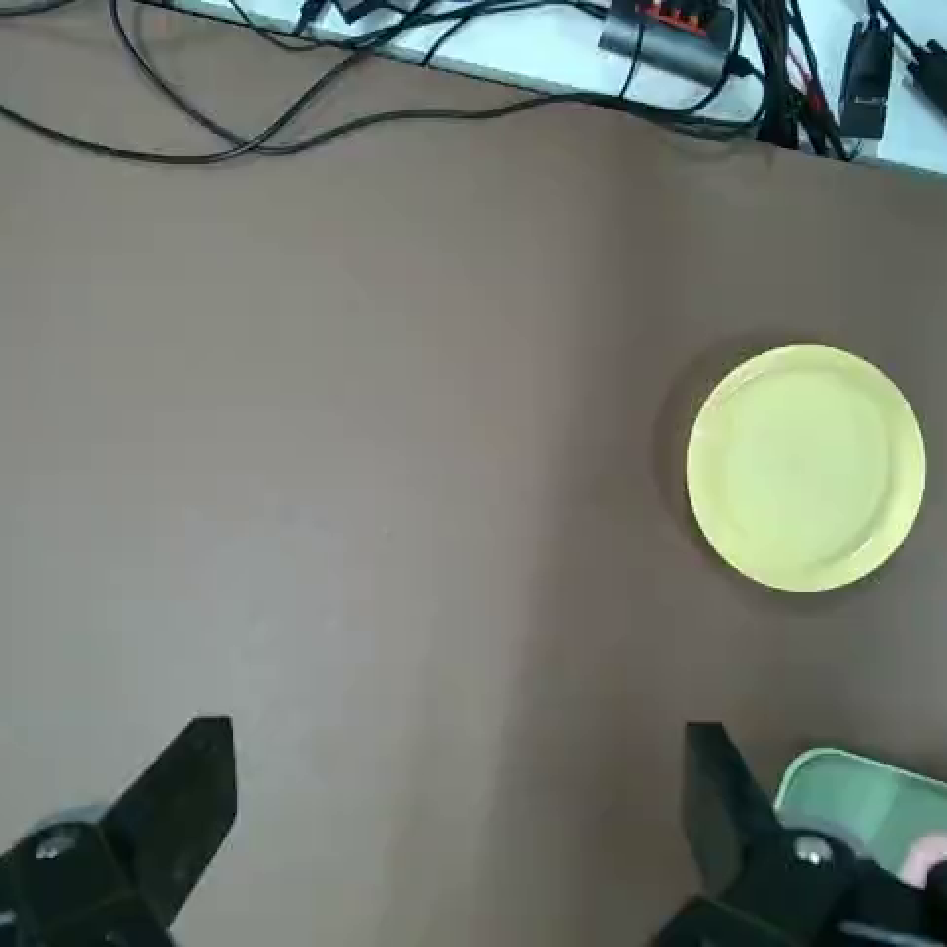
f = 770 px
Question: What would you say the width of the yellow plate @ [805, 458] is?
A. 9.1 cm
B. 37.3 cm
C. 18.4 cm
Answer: C.

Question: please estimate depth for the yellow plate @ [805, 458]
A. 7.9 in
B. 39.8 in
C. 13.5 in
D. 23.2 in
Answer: D.

